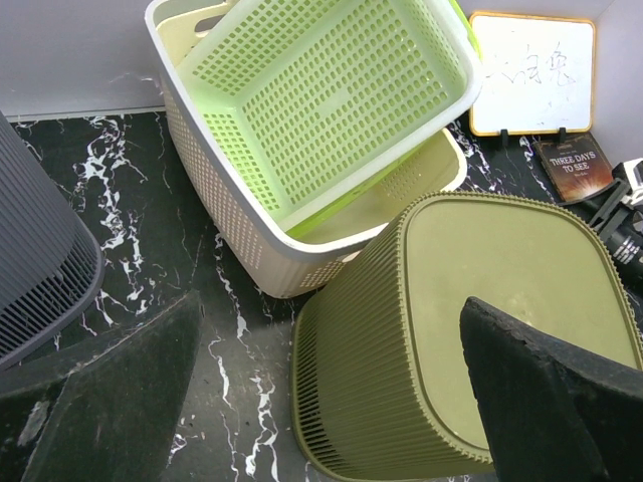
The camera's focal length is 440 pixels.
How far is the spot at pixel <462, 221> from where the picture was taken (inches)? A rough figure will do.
13

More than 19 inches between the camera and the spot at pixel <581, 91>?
Yes.

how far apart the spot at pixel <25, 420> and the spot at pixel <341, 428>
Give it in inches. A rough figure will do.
15

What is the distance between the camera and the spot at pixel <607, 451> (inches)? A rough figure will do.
3

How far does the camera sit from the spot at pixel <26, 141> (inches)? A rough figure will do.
24

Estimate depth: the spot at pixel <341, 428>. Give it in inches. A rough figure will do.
16

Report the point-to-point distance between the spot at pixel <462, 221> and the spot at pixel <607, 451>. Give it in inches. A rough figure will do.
11

